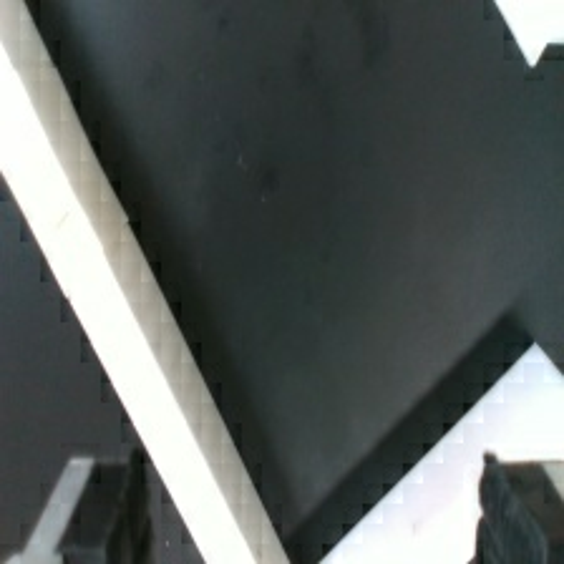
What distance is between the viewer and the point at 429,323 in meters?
0.208

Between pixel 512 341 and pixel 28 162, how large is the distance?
0.764 ft

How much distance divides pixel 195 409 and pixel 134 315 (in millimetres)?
40

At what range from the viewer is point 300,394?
21.4cm

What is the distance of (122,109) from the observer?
0.187 meters

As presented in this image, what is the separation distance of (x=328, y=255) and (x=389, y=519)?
0.291 feet

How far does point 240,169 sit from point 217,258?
0.092 ft

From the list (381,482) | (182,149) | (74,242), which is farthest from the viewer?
(381,482)

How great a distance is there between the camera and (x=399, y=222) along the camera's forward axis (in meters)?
0.198

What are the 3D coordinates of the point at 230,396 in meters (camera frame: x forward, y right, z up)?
(0.214, -0.030, -0.036)

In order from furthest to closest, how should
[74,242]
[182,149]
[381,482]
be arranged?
[381,482] → [182,149] → [74,242]

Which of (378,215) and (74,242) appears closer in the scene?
(74,242)

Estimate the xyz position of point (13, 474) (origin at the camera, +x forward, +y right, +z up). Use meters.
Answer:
(0.220, -0.151, -0.061)

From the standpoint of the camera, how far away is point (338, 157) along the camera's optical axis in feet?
0.632

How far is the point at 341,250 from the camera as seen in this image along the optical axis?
0.200 meters

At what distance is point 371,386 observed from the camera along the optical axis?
0.214 m

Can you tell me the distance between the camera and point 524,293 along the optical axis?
0.675 feet

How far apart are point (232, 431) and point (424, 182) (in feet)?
0.406

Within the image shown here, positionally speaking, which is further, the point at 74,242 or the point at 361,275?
the point at 361,275

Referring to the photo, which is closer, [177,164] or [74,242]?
[74,242]

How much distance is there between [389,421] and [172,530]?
0.127m

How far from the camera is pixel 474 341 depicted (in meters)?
0.210

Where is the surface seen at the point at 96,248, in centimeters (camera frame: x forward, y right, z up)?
(16.9, -8.0, 0.7)
